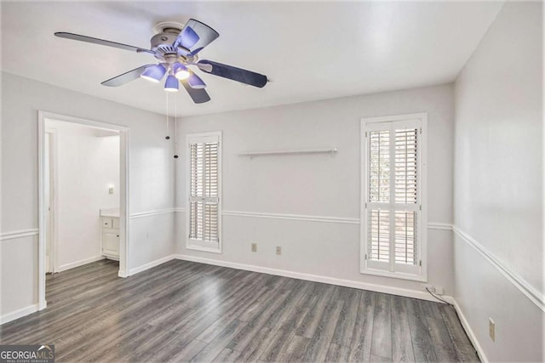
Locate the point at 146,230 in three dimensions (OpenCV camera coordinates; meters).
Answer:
(-2.05, 0.81, 4.25)

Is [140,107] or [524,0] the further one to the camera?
[140,107]

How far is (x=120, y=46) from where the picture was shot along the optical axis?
162cm

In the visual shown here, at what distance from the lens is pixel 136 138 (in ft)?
13.4

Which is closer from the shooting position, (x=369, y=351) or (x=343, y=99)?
(x=369, y=351)

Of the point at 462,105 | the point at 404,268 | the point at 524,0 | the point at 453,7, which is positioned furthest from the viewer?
the point at 404,268

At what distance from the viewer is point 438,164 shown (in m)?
3.08

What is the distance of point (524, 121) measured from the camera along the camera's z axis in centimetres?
138

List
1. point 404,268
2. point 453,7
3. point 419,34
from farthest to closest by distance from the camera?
point 404,268
point 419,34
point 453,7

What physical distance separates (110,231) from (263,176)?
116 inches

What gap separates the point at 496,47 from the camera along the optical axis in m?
1.75

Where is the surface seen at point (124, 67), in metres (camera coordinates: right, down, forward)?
(-1.45, -1.12, 2.56)

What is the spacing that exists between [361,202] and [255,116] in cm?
208

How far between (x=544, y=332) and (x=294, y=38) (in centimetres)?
227

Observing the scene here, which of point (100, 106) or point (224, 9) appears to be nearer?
point (224, 9)

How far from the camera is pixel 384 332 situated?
96.9 inches

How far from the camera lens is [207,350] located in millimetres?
2205

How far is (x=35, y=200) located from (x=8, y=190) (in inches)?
9.9

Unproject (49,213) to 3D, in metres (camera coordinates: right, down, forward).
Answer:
(-3.44, 0.50, 4.03)

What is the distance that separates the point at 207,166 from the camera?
450 centimetres

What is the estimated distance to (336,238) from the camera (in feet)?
11.8

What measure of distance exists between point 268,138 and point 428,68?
221 centimetres

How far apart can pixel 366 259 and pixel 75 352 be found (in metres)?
3.15
